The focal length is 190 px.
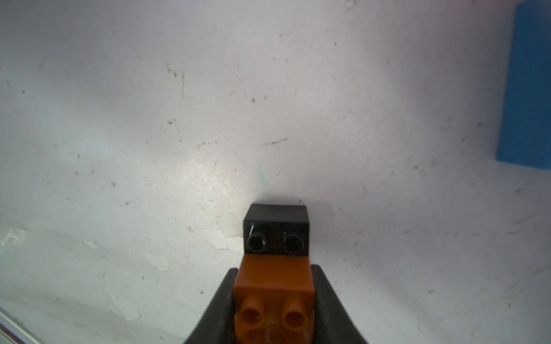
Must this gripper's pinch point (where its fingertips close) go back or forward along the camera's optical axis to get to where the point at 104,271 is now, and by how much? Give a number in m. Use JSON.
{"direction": "forward", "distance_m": 0.021}

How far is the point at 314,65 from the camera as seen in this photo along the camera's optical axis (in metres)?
0.082

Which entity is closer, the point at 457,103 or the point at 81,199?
the point at 457,103

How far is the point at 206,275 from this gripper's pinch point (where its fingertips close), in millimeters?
42

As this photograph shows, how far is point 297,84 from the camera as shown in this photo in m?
0.084

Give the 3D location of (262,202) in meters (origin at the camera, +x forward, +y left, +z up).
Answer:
(0.098, 0.004, -0.016)

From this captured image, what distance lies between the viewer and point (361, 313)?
0.355 ft

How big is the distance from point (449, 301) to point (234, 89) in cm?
14.9

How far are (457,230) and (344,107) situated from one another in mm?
79

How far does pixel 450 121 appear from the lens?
0.270 feet

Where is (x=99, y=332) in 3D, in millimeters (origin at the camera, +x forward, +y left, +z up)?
(129, 115, -102)

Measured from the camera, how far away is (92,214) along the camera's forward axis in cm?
10.8

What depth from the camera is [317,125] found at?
8.7 cm

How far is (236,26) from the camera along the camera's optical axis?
80 millimetres

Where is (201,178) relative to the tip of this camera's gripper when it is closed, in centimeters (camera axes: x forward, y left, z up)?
(0.2, 3.6, 4.6)

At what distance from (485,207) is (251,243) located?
109 mm

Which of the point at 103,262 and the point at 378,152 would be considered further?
the point at 103,262

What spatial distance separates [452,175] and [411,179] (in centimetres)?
1.7

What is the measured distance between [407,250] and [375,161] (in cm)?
4.7

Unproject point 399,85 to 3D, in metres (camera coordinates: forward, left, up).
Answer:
(0.081, -0.053, 0.032)

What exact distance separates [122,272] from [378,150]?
0.508 ft

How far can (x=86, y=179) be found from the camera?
0.103 metres

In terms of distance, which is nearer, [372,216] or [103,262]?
[372,216]

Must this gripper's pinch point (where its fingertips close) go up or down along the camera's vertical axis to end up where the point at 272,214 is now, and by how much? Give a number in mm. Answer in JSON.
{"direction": "up", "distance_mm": 31}

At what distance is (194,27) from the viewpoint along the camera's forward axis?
82 mm
